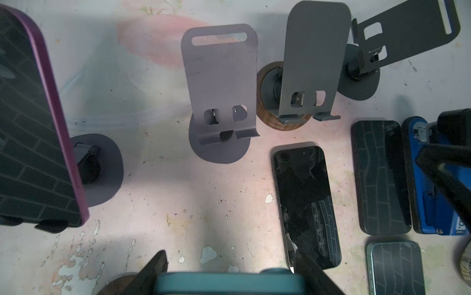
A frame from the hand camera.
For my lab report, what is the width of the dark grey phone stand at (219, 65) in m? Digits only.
0.058
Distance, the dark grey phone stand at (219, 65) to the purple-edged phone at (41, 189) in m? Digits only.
0.164
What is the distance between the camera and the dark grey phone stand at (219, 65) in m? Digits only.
0.131
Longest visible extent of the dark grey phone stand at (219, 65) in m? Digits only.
0.136
